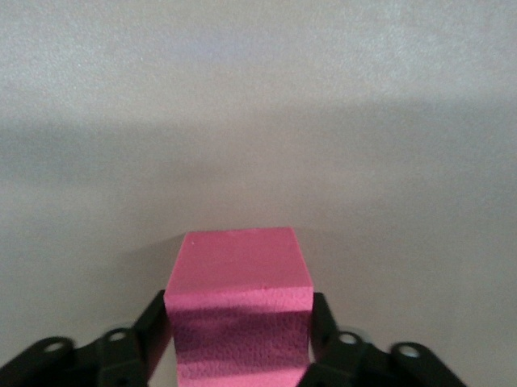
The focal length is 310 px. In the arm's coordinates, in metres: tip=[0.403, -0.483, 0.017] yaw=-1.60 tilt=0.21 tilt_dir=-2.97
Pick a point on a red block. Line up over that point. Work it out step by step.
Red block: at (240, 311)
Spot straight below the gripper: (241, 315)
Gap right in the picture ≈ 0.000 m
Gap up in the picture ≈ 0.025 m
Picture right, in the arm's axes = (cos(yaw), sin(yaw)) = (cos(-1.60), sin(-1.60)) = (-0.029, -1.000)
Picture up, in the arm's axes = (-sin(yaw), cos(yaw)) = (1.000, -0.029)
Move = gap right · picture right + gap up · picture up = 0.000 · (-0.029, -1.000) + 0.025 · (1.000, -0.029) = (0.025, -0.001) m
New position = tip + move = (0.403, -0.483) + (0.025, -0.001) = (0.428, -0.484) m
Distance to move = √(0.025² + (-0.001)²) = 0.025 m
Lined up already (within 0.02 m)? 0.025 ≥ 0.02, so no
